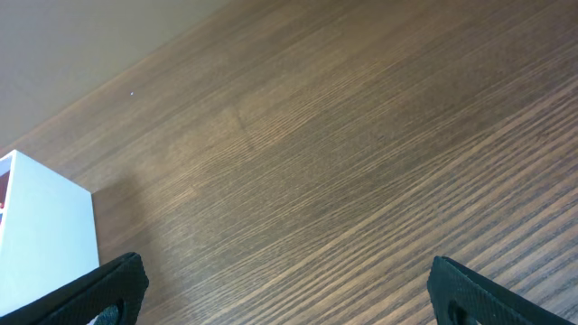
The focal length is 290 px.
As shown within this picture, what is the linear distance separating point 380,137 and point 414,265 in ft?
0.366

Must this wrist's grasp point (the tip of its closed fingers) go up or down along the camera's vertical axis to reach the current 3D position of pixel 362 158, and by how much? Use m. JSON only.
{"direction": "up", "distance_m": 0.037}

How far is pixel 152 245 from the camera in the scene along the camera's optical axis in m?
0.277

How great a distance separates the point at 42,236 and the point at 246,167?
18.0 cm

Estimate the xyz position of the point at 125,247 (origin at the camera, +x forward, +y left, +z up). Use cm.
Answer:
(28.6, 15.8, -8.5)

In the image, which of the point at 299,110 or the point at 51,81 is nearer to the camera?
the point at 299,110

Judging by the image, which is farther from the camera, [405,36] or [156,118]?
[156,118]

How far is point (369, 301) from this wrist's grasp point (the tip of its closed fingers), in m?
0.121

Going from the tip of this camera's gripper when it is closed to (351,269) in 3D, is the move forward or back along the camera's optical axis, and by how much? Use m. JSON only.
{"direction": "forward", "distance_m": 0.108}

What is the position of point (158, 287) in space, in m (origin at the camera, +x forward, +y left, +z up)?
(0.248, 0.109, -0.107)

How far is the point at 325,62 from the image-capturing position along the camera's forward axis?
0.346 metres

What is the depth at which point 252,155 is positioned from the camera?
0.983ft

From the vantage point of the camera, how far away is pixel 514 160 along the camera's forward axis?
0.680 ft

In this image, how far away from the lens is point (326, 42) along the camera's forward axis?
369 millimetres

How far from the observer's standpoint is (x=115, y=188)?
348 millimetres

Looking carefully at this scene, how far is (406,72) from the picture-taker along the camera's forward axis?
29.2cm

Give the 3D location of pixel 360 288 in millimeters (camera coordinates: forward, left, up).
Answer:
(194, -50, -85)

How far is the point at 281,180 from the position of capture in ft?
0.882

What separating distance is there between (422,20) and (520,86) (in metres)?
0.139

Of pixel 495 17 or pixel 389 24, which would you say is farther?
pixel 389 24

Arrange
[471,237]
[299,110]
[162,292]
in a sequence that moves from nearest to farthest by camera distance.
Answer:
[471,237] < [162,292] < [299,110]

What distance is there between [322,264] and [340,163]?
0.088 m

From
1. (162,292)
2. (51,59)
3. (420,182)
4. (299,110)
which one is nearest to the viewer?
(420,182)

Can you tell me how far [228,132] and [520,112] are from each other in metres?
0.271

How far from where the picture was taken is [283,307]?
0.204 meters

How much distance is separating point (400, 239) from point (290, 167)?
114 mm

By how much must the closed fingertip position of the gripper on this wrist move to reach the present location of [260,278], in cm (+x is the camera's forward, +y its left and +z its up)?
(12.7, 1.9, -5.4)
